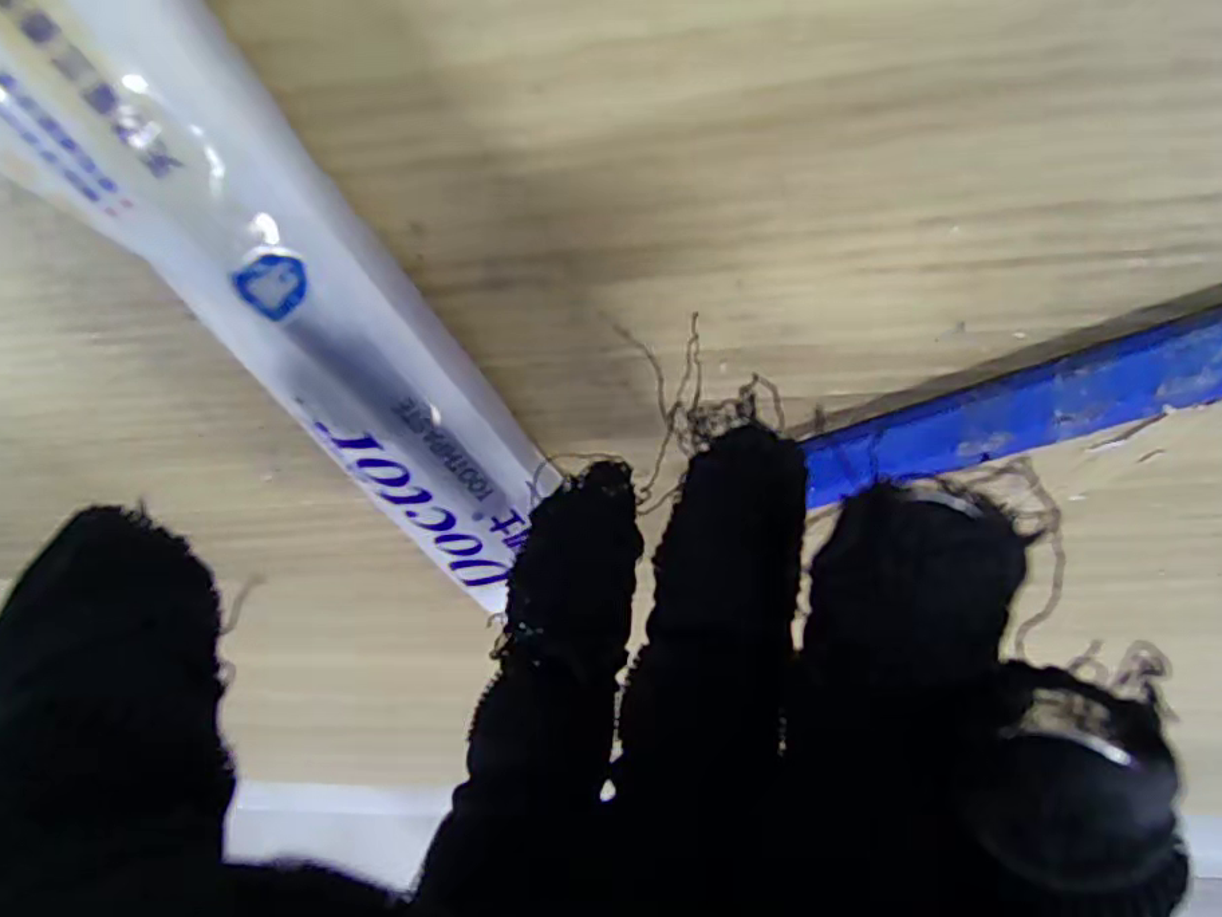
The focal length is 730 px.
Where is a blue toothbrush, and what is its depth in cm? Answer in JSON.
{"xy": [1139, 370], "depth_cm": 12.4}
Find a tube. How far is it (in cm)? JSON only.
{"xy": [332, 349], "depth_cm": 11.1}
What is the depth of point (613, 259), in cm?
12.2
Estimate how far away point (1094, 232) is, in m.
0.111
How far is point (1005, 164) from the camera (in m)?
0.103
